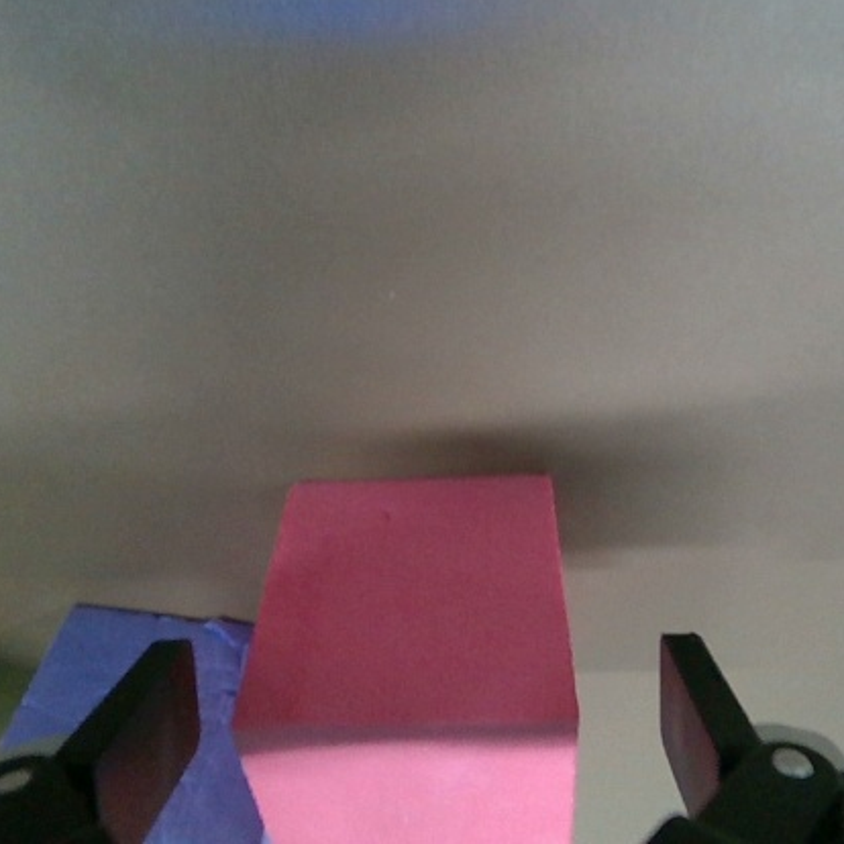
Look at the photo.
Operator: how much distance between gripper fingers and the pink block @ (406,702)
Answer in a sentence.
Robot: Measured from the fingertips, the pink block @ (406,702) is 3.3 cm away.
